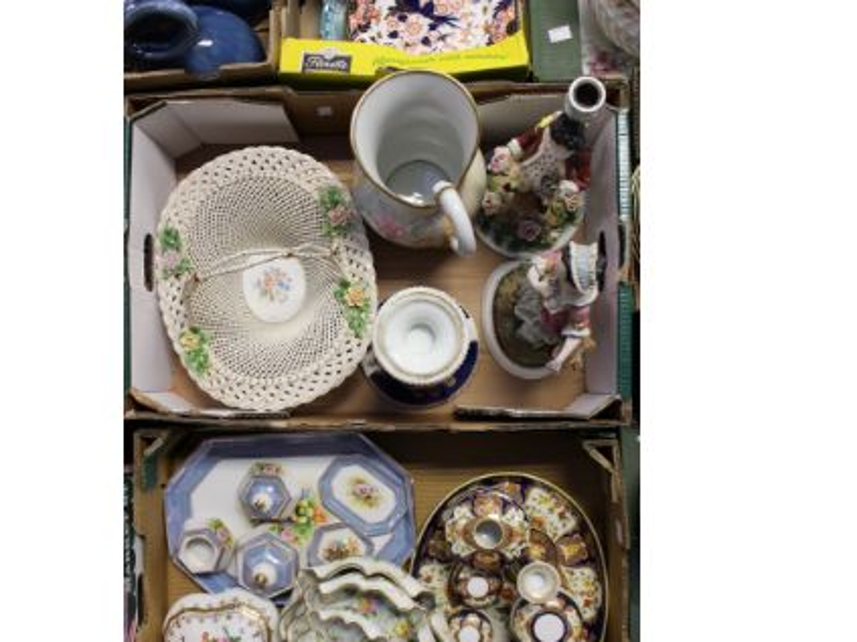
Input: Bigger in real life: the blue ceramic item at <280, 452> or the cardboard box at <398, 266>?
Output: The cardboard box.
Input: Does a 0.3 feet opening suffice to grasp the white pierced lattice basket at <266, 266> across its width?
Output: Nope.
